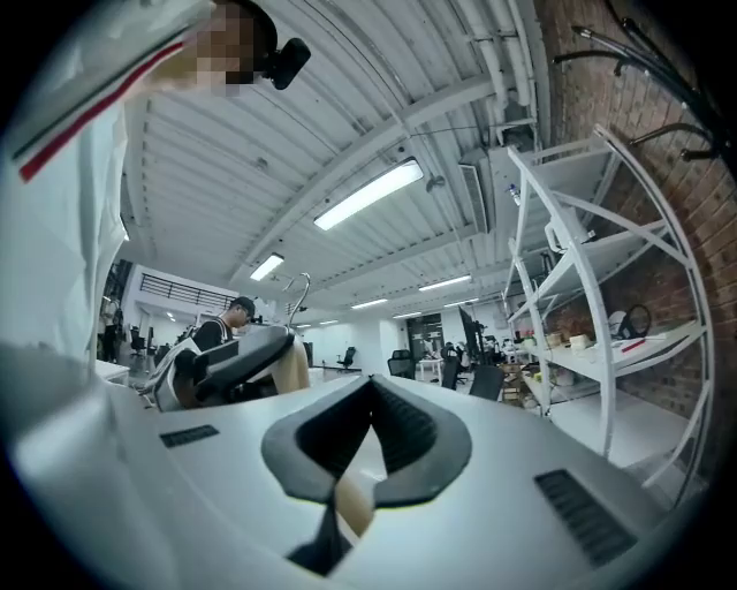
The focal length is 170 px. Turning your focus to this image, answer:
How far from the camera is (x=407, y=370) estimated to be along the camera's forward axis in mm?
3043

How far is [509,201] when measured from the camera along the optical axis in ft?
4.90

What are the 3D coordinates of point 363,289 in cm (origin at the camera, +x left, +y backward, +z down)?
(18.2, -435.1, -1.4)

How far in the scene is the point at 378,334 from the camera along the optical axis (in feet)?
13.58

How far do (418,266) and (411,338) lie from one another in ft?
6.73

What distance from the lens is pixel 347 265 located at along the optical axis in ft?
11.70

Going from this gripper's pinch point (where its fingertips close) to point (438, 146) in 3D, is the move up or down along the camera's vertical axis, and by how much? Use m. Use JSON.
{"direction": "up", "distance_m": 1.408}

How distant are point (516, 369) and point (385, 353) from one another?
273.9 centimetres

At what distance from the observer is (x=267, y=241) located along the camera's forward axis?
2238mm

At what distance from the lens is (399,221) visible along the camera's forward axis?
2369 millimetres

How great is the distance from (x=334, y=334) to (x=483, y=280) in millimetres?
4232

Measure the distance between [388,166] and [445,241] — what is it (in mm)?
1554

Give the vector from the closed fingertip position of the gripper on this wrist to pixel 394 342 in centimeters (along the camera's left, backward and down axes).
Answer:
(-62.6, -429.1, 131.1)

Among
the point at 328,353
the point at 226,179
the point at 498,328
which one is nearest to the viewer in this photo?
the point at 226,179

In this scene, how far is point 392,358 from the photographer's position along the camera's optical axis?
3054mm

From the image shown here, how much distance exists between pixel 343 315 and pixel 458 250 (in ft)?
10.45

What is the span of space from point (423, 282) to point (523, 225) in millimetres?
3411

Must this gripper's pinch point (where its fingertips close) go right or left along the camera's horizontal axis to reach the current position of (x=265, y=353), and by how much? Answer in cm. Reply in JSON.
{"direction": "left", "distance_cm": 8.4}

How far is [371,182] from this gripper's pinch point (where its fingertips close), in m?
1.55

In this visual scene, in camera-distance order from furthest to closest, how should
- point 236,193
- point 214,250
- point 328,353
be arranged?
point 328,353
point 214,250
point 236,193

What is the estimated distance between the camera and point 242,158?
4.015ft

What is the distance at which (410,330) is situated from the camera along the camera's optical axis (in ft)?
15.34

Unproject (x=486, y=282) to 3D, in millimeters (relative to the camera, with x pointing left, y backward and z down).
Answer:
(-2949, -3966, -189)

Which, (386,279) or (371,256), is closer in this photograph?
(371,256)

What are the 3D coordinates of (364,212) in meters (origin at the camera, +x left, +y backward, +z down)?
(0.080, -2.163, -1.014)

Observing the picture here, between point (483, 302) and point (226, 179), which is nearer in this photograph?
point (226, 179)

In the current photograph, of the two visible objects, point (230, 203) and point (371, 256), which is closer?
point (230, 203)
